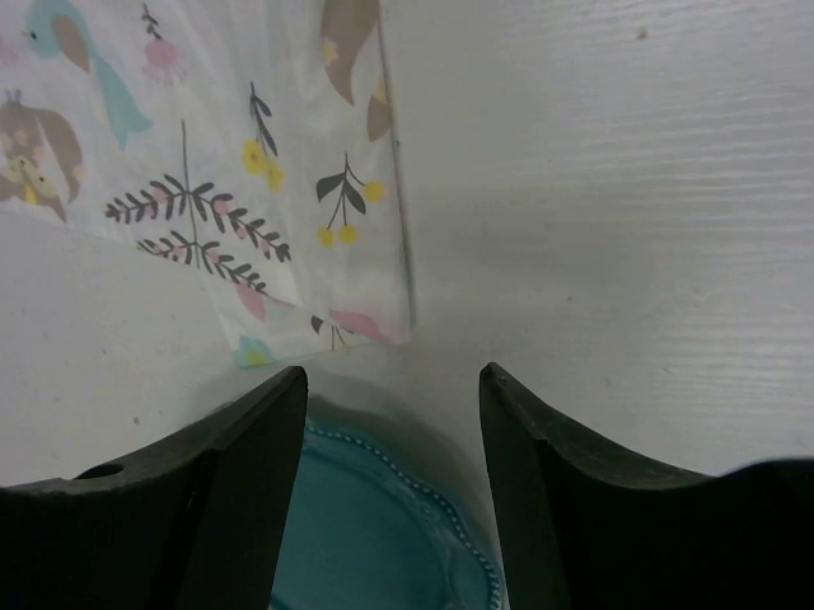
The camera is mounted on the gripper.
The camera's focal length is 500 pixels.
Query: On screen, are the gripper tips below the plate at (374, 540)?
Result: No
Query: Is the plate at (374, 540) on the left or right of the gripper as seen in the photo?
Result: Left
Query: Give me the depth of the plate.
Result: 9.8 inches
